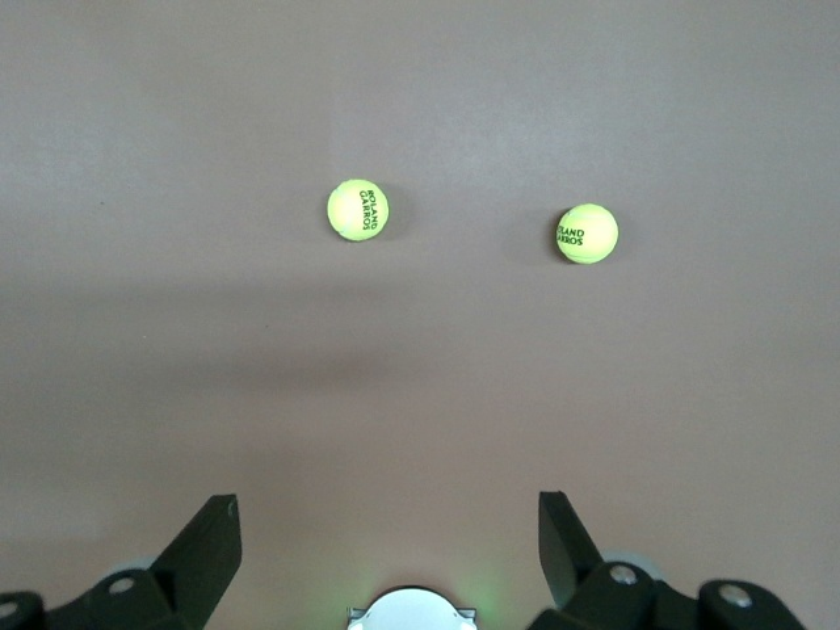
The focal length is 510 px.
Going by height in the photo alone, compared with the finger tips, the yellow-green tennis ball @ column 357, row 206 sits higher.
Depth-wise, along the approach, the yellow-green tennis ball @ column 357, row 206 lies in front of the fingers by 0.415 meters.
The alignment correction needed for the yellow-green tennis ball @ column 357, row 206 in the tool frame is 0.057 meters left and 0.134 meters up.
